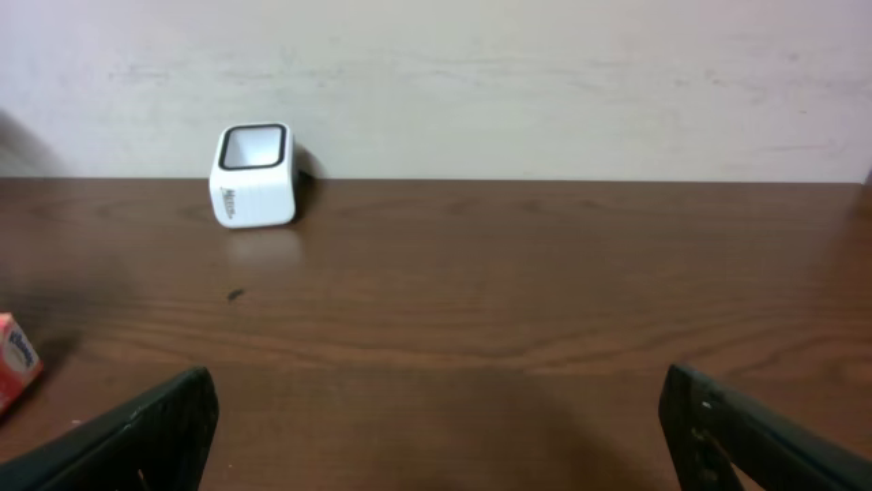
fingertips to the red package at (x=19, y=352) along approach axis:
169 millimetres
sideways offset of the red package at (x=19, y=352) from fingertips:
284 millimetres left
